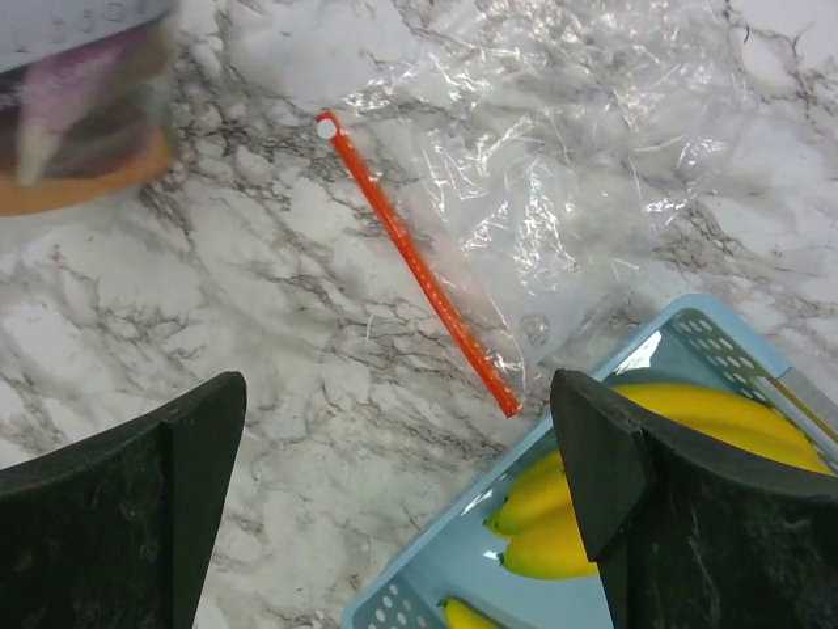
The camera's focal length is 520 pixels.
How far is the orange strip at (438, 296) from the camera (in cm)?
39.4
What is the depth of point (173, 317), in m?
0.43
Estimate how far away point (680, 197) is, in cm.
35.4
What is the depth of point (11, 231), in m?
0.46
